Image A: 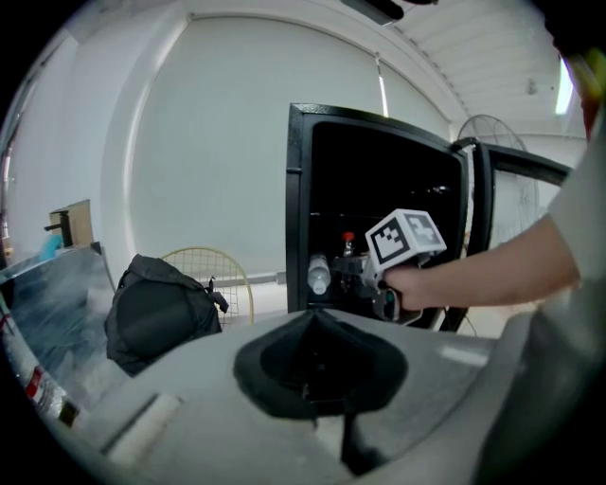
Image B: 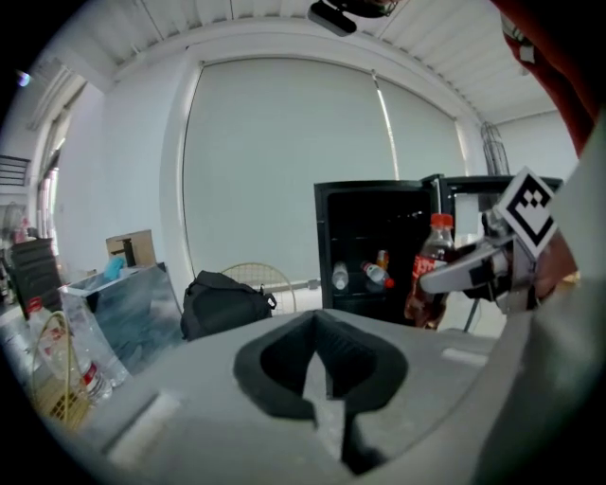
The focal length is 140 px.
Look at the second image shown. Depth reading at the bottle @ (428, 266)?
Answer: Somewhere near 151 mm.
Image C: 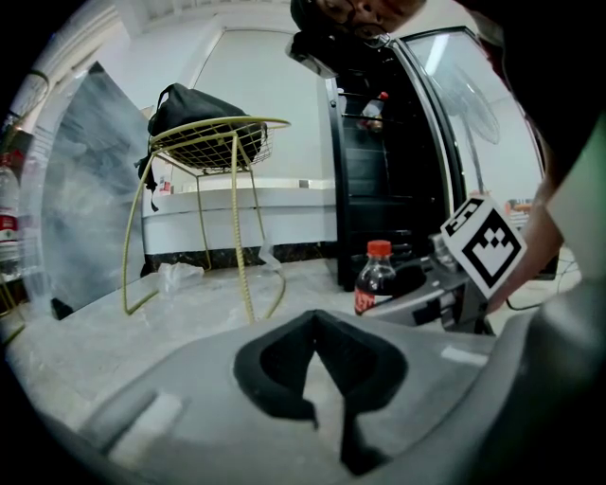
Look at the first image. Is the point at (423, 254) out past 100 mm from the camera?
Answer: yes
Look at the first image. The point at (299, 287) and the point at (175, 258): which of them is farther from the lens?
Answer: The point at (175, 258) is the farther one.
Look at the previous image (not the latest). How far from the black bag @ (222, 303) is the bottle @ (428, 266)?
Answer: Approximately 666 mm.
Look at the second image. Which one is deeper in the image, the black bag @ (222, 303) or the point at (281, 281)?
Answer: Probably the point at (281, 281).
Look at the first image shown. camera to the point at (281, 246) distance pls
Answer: It's 840 mm away.
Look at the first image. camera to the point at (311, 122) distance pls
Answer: Estimated at 176 mm.
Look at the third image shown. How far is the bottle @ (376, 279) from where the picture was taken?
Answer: It's roughly 157 mm from the lens.
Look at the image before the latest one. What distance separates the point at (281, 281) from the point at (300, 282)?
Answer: I get 151 mm.
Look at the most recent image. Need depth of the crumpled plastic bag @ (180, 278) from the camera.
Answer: Roughly 337 mm from the viewpoint.
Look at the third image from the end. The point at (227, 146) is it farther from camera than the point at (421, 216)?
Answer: yes
